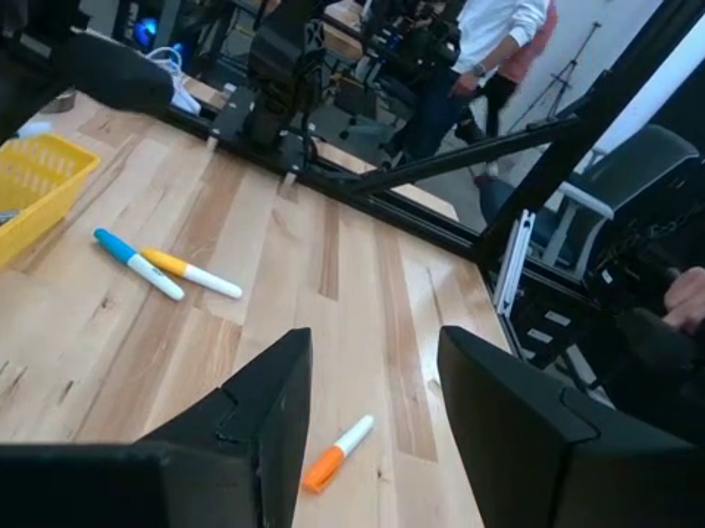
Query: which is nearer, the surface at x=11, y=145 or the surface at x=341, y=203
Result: surface at x=11, y=145
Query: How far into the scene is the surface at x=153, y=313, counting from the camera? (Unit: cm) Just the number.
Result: 35.0
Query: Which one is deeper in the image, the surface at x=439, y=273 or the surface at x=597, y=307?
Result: surface at x=597, y=307
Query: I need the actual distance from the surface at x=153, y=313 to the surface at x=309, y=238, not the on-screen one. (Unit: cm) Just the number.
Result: 22.5
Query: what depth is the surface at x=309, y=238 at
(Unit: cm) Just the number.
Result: 54.0
